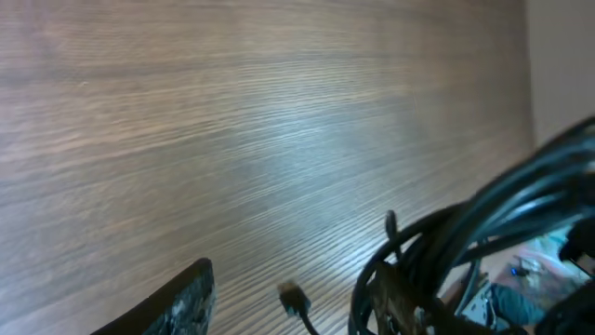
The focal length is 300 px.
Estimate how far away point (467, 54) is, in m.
0.519
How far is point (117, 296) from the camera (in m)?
0.209
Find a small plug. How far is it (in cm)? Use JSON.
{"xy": [296, 300], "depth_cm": 30.2}
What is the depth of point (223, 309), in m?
0.257
